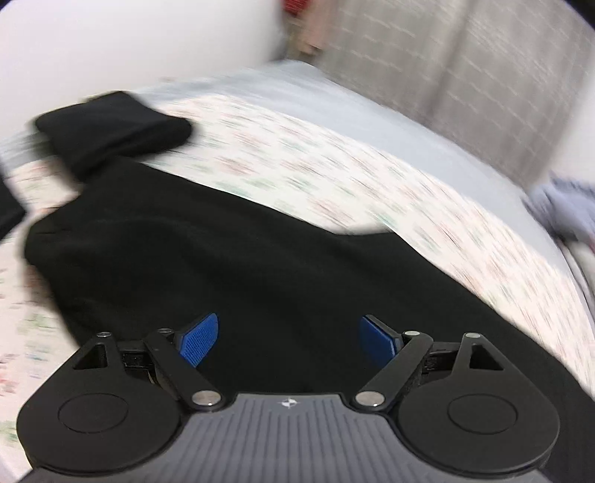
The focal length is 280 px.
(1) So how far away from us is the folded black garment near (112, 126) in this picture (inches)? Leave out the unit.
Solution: 11.7
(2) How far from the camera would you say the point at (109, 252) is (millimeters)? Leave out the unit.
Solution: 190
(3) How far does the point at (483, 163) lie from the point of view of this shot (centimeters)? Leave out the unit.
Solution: 101.0
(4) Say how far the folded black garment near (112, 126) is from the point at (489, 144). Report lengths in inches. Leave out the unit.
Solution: 96.1
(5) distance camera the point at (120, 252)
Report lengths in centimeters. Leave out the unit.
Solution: 19.5
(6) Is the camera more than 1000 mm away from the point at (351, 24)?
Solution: Yes
